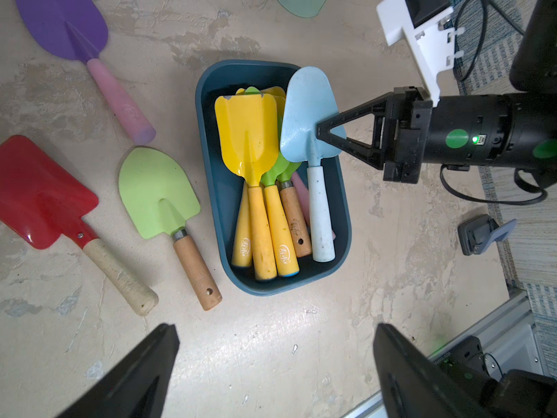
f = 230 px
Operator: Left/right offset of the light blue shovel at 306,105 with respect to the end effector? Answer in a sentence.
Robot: Compared with the fingertips, the light blue shovel at 306,105 sits off to the side by 32 mm to the right.
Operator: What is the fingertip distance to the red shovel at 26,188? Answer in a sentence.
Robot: The distance from the fingertips to the red shovel at 26,188 is 275 mm.
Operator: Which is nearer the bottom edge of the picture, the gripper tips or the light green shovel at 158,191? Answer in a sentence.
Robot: The gripper tips are closer to the bottom edge than the light green shovel at 158,191.
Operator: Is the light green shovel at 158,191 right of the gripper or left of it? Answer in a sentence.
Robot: Horizontally, the light green shovel at 158,191 is offset from the gripper to the left.
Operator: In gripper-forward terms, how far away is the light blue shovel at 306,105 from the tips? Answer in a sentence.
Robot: The gripper's remaining advance to be level with the light blue shovel at 306,105 is 207 mm.
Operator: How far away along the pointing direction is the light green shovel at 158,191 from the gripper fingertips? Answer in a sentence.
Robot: To be level with the light green shovel at 158,191, the gripper must still advance 186 mm.
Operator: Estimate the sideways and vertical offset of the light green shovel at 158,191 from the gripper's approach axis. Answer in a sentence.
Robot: The alignment correction needed for the light green shovel at 158,191 in the end effector's frame is 137 mm to the left and 24 mm down.
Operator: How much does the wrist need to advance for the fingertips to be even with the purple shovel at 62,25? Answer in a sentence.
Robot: Measured along the approach axis, the fingertips are short of the purple shovel at 62,25 by 242 mm.
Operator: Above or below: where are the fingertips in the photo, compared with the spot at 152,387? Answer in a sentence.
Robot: In the photo, the fingertips are above the spot at 152,387.
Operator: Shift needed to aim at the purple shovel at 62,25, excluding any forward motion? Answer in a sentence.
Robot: The in-plane displacement between the gripper axis and the purple shovel at 62,25 amounts to 230 mm to the left and 135 mm up.
